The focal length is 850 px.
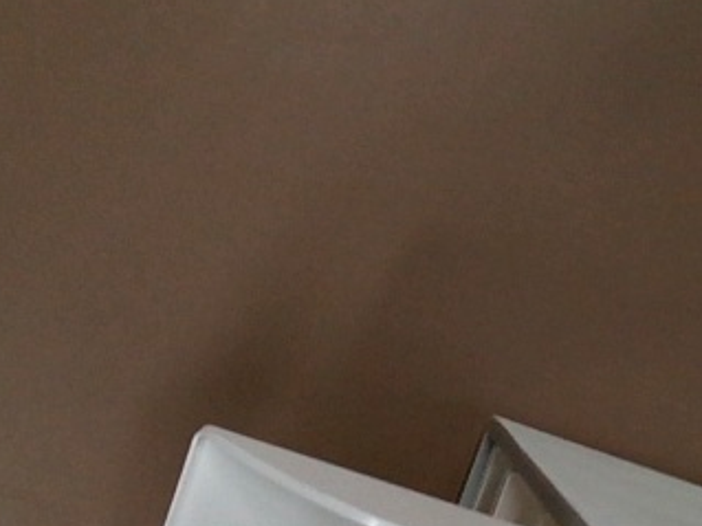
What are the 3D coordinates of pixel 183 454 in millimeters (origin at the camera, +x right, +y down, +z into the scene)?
(-113, 131, 579)

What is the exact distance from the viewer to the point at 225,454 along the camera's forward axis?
355 mm

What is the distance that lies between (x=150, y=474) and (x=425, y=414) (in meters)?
0.192

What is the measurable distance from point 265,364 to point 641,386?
0.263 metres

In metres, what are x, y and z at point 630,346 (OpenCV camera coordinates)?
(0.195, 0.058, 0.579)

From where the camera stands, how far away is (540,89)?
56.4 centimetres

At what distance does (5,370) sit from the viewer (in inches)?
22.56

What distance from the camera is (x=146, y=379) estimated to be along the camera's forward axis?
575mm

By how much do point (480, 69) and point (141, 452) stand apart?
339 mm

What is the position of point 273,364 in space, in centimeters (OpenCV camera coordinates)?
(-5.1, 6.9, 57.6)

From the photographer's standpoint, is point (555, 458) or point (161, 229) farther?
point (161, 229)

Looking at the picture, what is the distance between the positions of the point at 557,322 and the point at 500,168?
11.2cm

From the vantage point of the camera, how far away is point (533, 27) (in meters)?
0.561

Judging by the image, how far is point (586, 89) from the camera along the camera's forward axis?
56.5 centimetres

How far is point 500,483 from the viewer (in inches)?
19.78

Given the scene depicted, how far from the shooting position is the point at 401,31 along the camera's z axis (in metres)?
0.560

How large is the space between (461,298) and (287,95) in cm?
17.3

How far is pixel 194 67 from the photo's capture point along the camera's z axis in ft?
1.841

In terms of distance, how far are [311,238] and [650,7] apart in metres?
0.268
